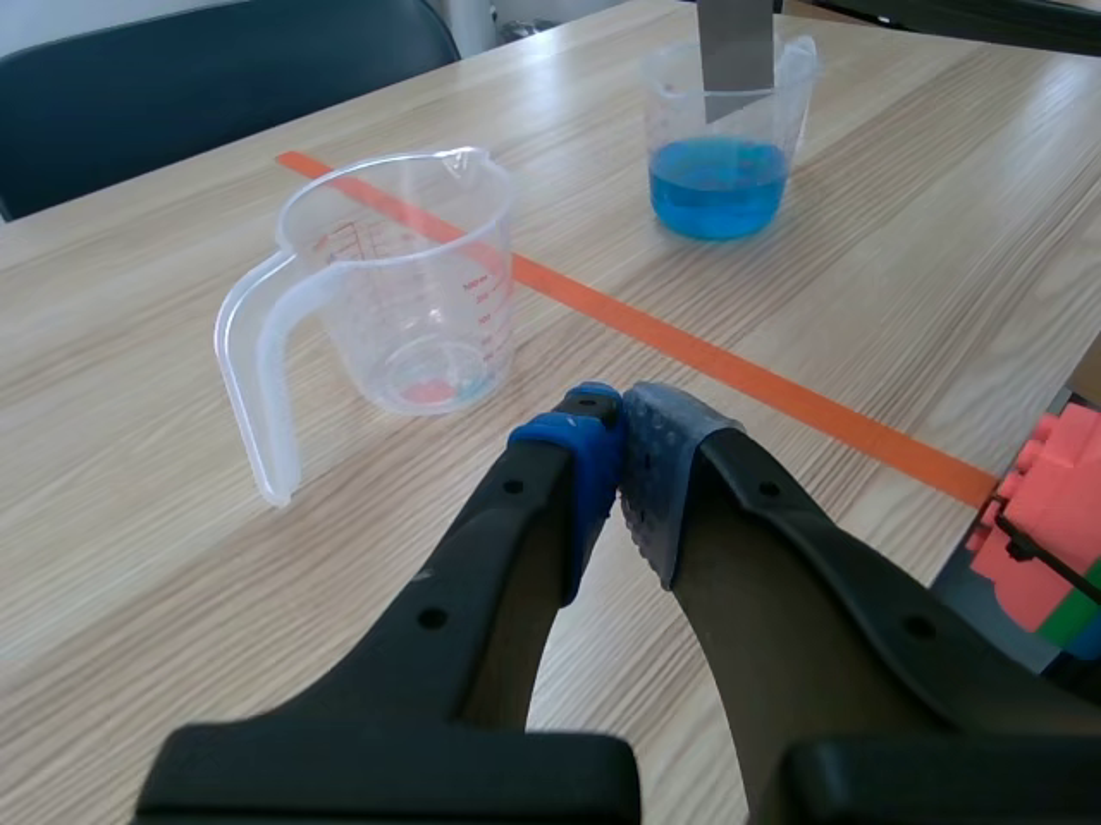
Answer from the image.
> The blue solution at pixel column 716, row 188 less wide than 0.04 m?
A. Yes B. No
B
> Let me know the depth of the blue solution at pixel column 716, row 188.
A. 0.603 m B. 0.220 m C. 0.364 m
C
